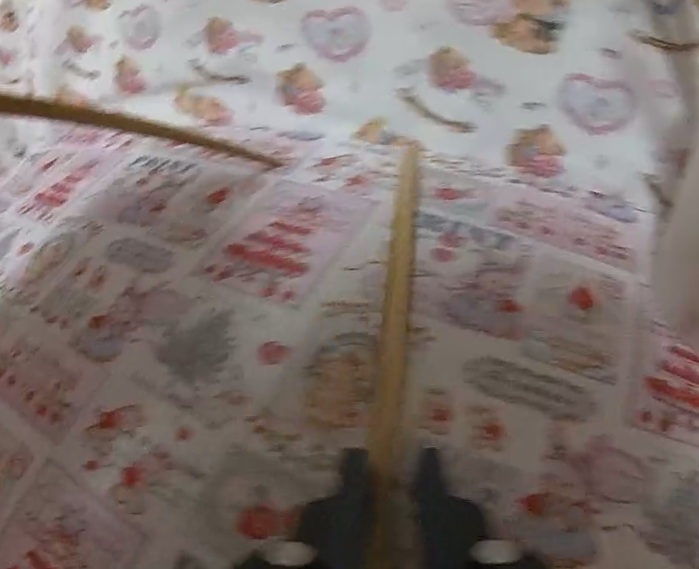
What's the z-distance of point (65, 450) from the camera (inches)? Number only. 5.2
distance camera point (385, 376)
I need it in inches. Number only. 5.8
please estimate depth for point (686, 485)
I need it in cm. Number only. 10.9
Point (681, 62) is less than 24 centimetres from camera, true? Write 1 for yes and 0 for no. 1
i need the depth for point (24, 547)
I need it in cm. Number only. 10.7
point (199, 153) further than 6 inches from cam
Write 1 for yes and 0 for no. 1
